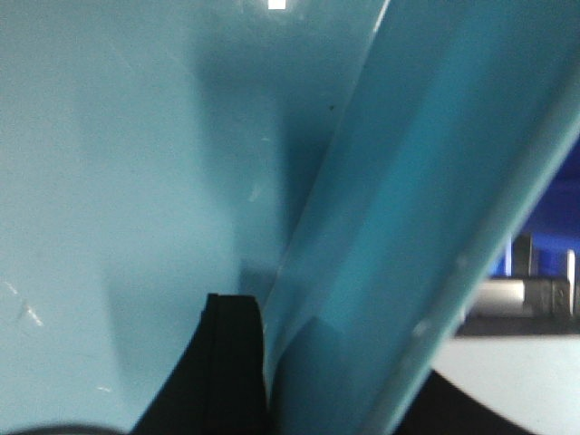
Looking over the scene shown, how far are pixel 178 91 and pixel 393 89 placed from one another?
0.059 metres

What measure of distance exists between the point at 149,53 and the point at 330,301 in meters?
0.079

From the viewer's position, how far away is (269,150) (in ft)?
0.426

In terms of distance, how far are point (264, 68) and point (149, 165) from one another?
0.139 ft

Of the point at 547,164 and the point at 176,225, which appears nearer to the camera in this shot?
the point at 547,164

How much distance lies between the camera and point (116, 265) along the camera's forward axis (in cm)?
13.8

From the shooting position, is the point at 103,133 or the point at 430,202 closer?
the point at 430,202

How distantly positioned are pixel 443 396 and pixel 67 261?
4.48 inches

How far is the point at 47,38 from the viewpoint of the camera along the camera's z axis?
114mm

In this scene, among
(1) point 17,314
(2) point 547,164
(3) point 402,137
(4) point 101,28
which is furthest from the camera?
(1) point 17,314

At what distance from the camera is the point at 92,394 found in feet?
0.504

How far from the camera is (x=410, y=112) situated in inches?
3.17

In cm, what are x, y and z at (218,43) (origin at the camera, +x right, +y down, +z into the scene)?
(-1.8, -4.1, 11.7)

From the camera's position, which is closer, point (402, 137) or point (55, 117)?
point (402, 137)

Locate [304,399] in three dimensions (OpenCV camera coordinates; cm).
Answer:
(0.2, 3.4, 7.7)

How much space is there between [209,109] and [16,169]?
0.186 feet

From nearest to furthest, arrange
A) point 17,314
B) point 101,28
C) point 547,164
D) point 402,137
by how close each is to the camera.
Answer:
point 547,164 → point 402,137 → point 101,28 → point 17,314

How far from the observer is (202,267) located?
14.1 centimetres

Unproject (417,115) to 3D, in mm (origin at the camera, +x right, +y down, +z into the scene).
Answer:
(22, -15, 77)

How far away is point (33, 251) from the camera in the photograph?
0.440 feet

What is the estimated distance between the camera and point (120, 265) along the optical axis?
13.8cm

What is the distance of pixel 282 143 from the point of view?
0.130m
